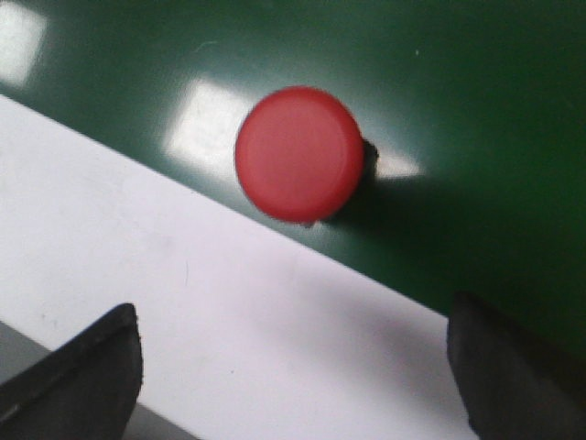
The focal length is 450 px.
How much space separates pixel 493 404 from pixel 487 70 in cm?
13.8

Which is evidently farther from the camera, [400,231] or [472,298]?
[400,231]

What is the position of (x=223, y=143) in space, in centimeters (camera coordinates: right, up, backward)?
(-3.1, 3.1, -20.9)

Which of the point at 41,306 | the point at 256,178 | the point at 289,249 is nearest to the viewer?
the point at 256,178

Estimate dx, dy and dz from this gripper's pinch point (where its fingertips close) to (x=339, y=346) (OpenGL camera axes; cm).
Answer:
(2.6, -5.0, -15.3)

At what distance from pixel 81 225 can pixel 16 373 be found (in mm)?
100

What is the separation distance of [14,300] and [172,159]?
187mm

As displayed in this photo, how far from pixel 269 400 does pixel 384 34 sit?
0.217 meters

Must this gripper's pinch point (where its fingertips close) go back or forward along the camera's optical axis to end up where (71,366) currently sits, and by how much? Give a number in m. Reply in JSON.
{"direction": "back", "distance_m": 0.033}

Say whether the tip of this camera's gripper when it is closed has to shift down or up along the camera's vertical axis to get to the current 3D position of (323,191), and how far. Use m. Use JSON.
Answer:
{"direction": "up", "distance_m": 0.036}

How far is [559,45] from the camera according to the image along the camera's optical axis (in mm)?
179

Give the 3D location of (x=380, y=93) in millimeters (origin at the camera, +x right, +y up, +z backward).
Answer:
(39, 50, -194)

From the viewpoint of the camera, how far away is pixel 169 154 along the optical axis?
0.215 meters

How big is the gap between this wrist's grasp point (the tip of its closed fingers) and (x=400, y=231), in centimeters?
9.2

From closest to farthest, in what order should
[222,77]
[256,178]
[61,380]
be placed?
[61,380]
[256,178]
[222,77]

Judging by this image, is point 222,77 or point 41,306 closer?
point 222,77

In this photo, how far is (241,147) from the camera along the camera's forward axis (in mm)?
107

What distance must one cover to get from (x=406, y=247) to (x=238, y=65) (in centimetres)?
11.1

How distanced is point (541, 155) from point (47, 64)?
0.234 meters

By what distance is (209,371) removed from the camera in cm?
28.8

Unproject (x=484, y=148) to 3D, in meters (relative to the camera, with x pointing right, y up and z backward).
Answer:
(0.080, 0.025, -0.186)

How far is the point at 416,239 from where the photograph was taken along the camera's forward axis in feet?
0.634

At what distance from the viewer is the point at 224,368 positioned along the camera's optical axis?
0.286m

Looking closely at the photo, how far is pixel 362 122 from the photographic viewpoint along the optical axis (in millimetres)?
196

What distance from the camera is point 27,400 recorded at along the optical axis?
73 mm

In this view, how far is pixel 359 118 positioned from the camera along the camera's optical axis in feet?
0.644

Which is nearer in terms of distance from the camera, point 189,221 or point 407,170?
point 407,170
